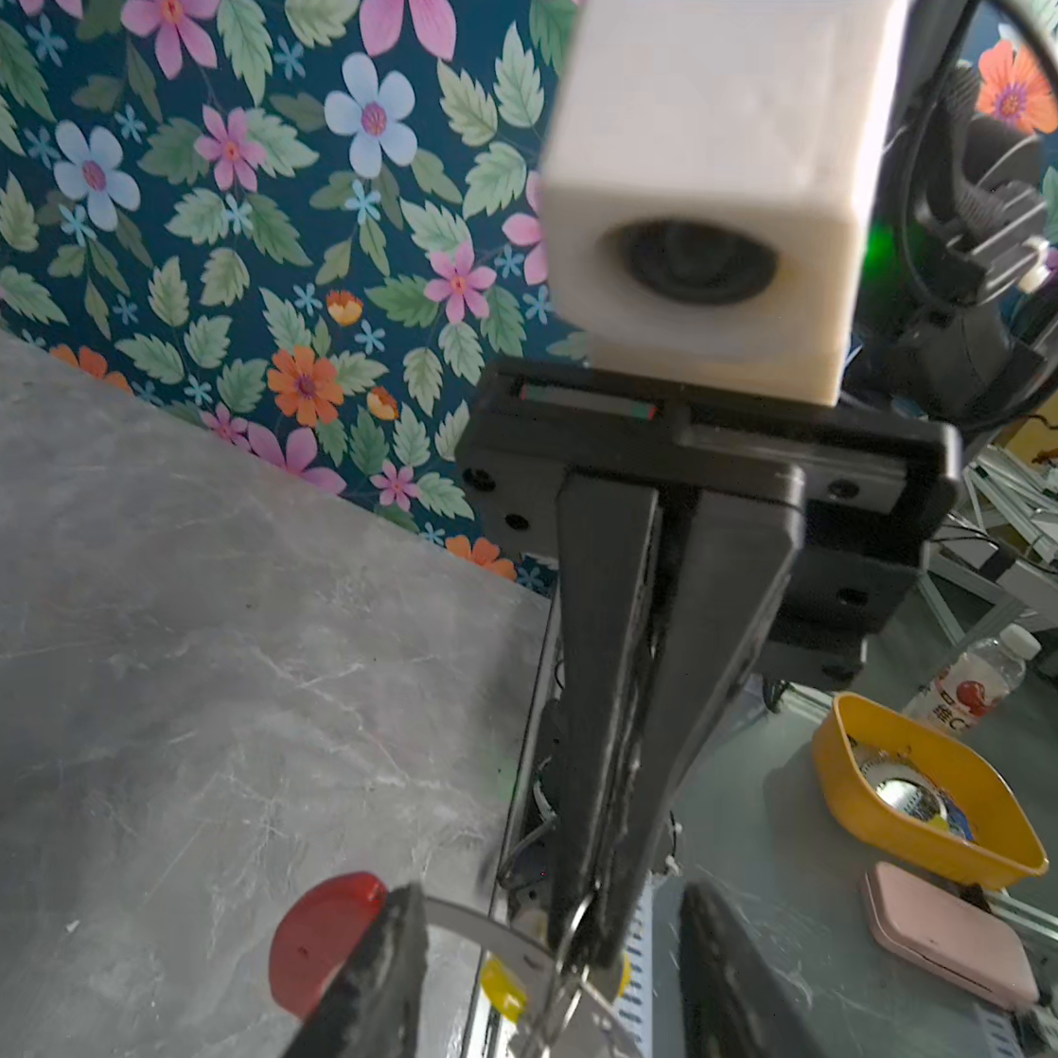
(1) Measure longest side of the pink case at <930, 927>.
1. 17.6 cm
2. 11.9 cm
Solution: 1.
(2) Taking depth into account, what's the distance between the bottle at <987, 672> and the yellow tray at <1006, 856>?
1. 34.9 cm
2. 20.2 cm
Solution: 2.
